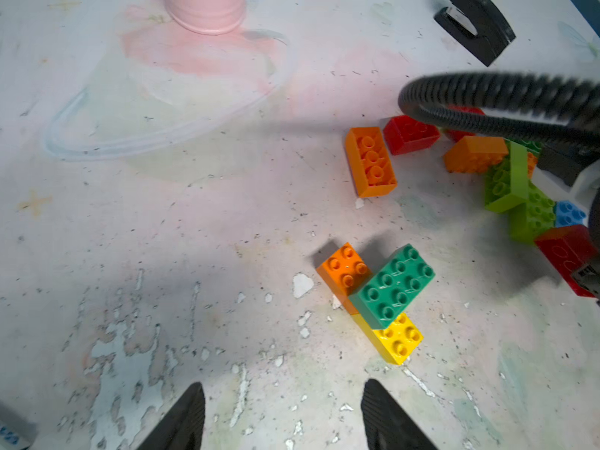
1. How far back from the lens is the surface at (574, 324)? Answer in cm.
~26.7 cm
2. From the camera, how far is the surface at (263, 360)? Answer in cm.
~19.4 cm
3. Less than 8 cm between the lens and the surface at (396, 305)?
nope
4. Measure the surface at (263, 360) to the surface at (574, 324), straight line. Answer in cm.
~31.4 cm
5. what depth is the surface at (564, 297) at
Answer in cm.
~27.5 cm
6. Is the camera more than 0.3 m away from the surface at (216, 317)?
nope
